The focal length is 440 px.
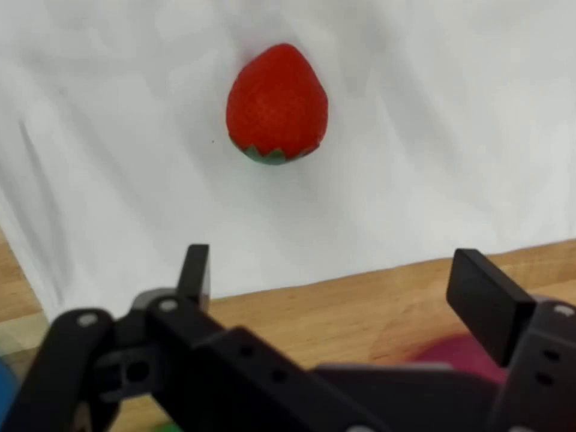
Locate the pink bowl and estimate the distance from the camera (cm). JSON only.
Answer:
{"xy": [458, 354], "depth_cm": 30.8}

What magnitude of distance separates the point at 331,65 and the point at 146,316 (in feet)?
0.492

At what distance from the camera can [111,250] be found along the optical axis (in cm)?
24.5

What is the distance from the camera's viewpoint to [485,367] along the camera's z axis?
300 mm

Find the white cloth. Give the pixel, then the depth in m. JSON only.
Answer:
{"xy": [108, 149], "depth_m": 0.216}

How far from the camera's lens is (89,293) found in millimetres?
257

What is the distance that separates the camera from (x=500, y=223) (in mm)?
265

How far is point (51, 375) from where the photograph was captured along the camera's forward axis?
0.083 meters

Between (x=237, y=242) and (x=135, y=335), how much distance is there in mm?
146

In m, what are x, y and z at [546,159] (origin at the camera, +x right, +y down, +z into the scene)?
(0.137, -0.030, 0.247)

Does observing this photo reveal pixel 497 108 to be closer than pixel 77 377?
No

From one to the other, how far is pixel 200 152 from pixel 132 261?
0.260 feet

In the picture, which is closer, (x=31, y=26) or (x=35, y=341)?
(x=31, y=26)

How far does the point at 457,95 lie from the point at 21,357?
309mm

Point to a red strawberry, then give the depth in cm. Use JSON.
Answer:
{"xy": [278, 102], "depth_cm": 18.0}

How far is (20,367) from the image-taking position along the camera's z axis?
11.35 inches

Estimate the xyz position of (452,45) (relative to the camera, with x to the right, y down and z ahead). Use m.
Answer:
(0.075, -0.079, 0.210)

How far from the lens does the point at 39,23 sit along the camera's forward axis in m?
0.185

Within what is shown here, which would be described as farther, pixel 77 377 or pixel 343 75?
pixel 343 75

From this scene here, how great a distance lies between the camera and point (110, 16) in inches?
7.35
